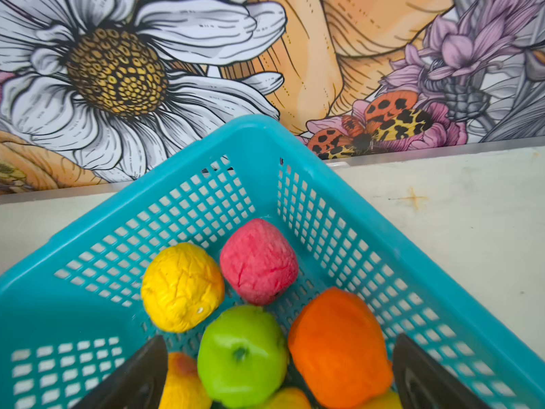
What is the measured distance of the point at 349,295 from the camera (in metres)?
0.171

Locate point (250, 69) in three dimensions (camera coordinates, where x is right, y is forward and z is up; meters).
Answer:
(-0.021, 0.227, 0.120)

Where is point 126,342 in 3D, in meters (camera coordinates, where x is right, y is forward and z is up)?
(-0.149, 0.231, -0.132)

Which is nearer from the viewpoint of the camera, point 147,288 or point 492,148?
point 147,288

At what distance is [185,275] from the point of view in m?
0.192

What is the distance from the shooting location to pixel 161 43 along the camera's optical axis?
8.31 inches

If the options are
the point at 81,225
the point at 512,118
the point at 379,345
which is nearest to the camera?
the point at 379,345

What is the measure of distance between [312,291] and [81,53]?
0.301m

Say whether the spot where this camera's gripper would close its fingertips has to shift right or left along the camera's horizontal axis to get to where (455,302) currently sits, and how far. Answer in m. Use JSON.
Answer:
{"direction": "right", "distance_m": 0.094}

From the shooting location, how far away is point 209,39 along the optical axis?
207mm

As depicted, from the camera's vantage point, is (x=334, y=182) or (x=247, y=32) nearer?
(x=334, y=182)

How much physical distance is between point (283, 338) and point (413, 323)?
0.091 metres

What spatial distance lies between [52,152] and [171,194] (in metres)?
0.249

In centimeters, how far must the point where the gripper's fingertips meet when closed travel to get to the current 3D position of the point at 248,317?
8.2

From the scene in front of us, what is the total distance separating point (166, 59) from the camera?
0.222m

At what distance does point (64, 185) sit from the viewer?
0.390 m

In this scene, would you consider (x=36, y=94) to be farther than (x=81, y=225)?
Yes

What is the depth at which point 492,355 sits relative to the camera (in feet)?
0.347

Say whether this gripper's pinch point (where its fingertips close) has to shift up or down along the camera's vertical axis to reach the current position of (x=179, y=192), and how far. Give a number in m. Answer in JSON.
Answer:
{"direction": "up", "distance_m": 0.065}

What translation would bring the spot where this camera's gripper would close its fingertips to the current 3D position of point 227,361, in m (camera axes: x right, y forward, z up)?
(-0.032, 0.060, -0.045)

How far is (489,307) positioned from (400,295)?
0.421ft

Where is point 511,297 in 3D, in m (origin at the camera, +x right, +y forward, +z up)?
(0.218, 0.198, -0.079)

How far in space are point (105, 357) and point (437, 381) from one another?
25.7cm

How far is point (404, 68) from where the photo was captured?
0.734ft

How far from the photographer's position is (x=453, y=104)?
0.256 meters

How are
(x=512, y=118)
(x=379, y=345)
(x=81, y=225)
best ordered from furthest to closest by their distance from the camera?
1. (x=512, y=118)
2. (x=81, y=225)
3. (x=379, y=345)
